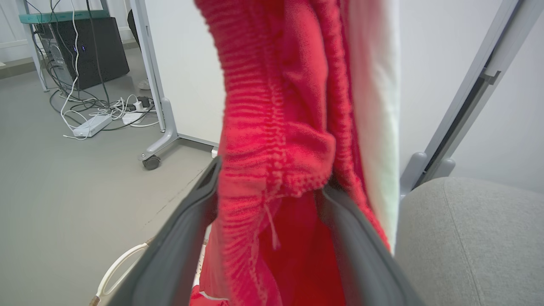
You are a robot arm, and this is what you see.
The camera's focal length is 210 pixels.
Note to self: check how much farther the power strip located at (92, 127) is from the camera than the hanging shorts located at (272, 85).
0.955 m
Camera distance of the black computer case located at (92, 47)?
1.442 m
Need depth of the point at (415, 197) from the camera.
0.412 m
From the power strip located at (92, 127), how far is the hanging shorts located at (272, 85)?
1.325 m
